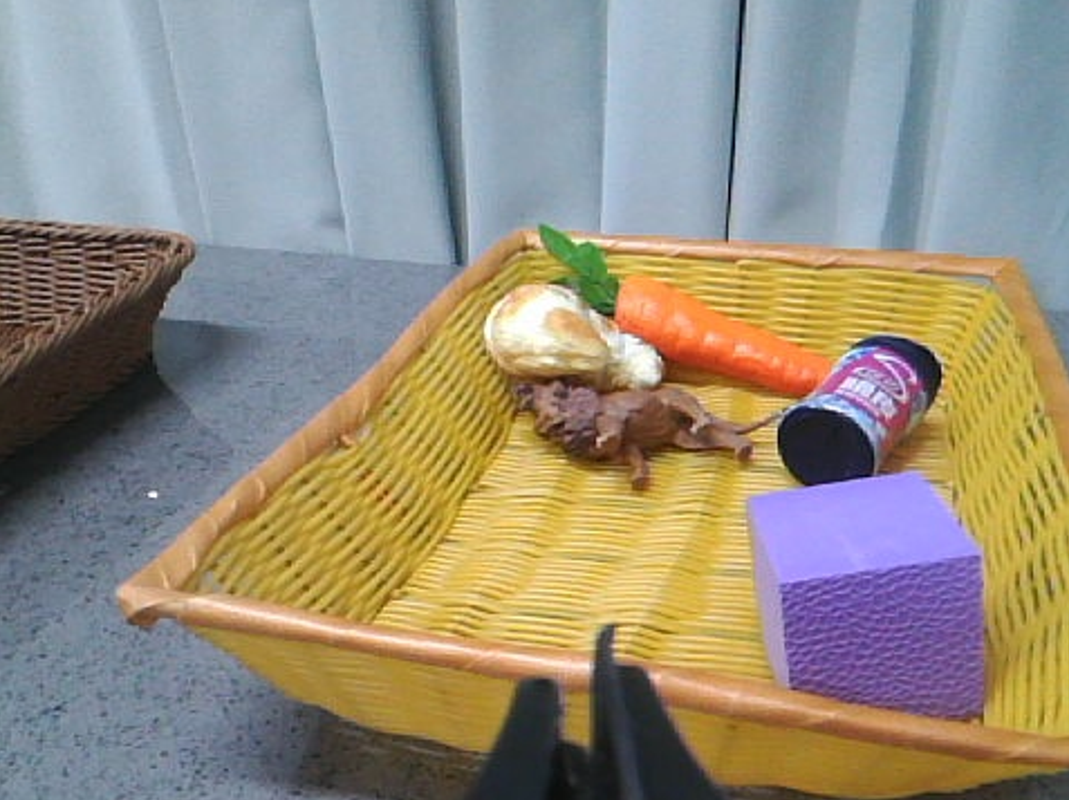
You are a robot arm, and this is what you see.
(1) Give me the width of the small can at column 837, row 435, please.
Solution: Looks like 4.2 centimeters.
